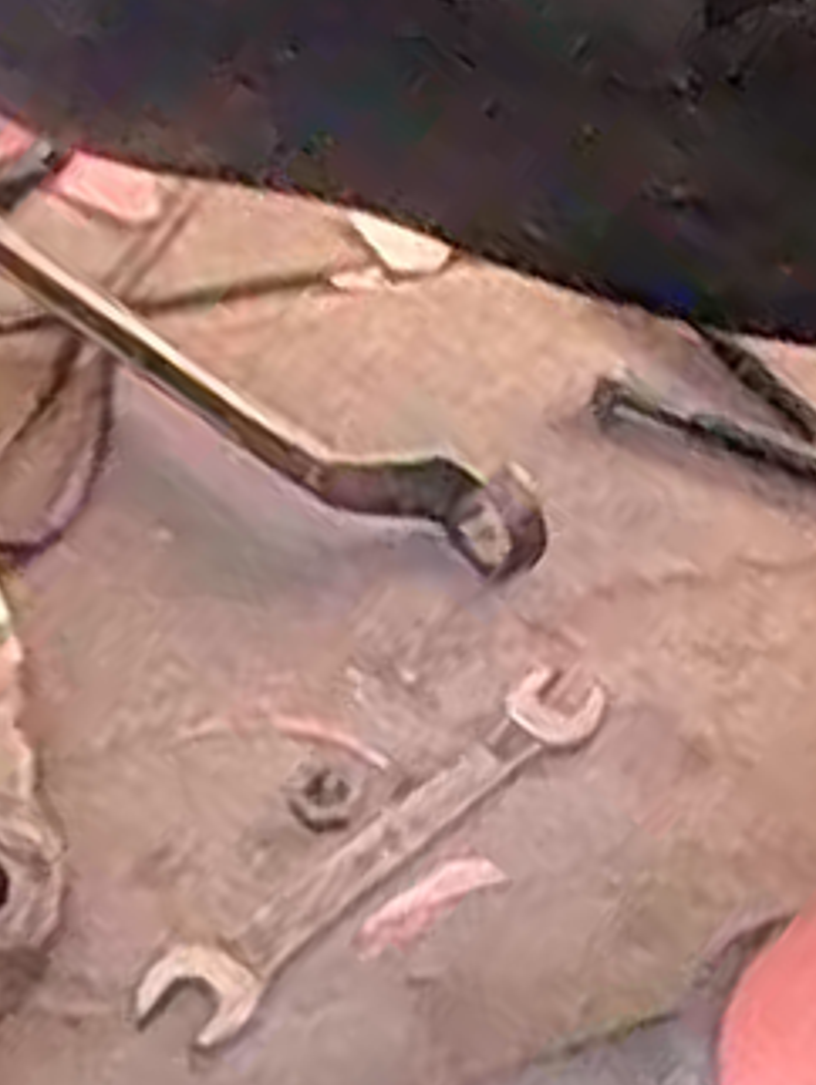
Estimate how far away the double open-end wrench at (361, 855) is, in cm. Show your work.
Edges: (140, 1027), (570, 667)
Actual size parallel to the image plane ≈ 14.6 cm
Apparent size = √((570 - 140)² + (1027 - 667)²) = 561 px
Focal length ≈ 2210 px
Depth = focal length · actual size / apparent size = 2210 · 14.6 / 561 = 57.5 cm
